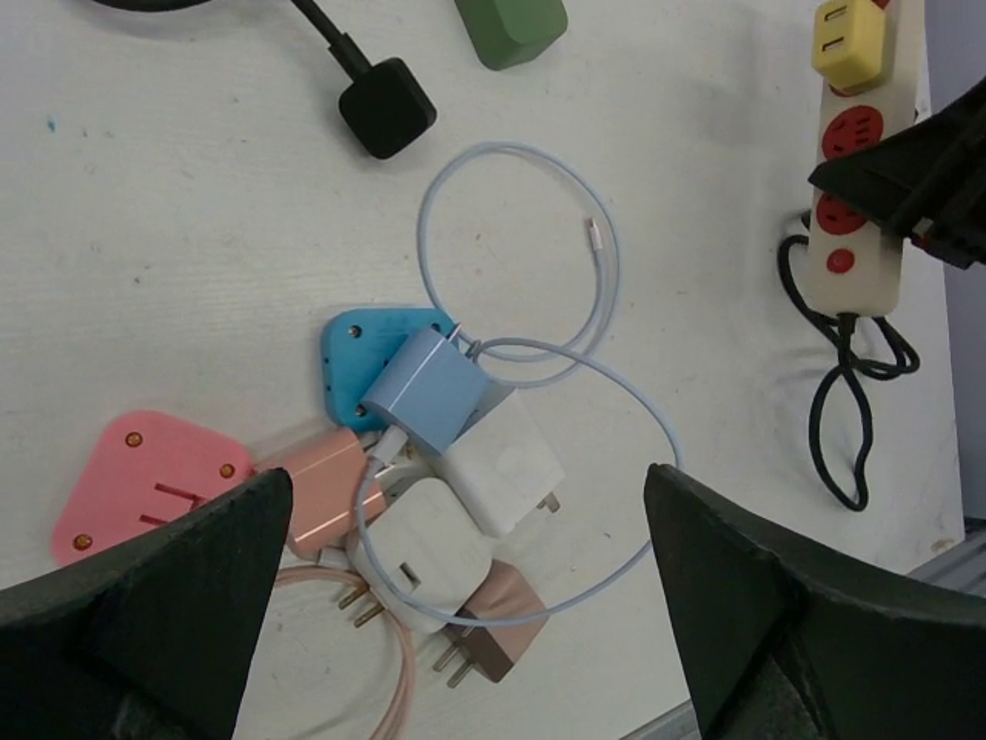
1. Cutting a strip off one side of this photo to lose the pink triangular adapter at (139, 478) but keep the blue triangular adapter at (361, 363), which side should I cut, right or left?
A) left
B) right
A
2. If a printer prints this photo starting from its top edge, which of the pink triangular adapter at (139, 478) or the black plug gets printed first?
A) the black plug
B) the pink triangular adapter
A
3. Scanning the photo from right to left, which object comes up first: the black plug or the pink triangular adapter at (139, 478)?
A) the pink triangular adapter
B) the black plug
B
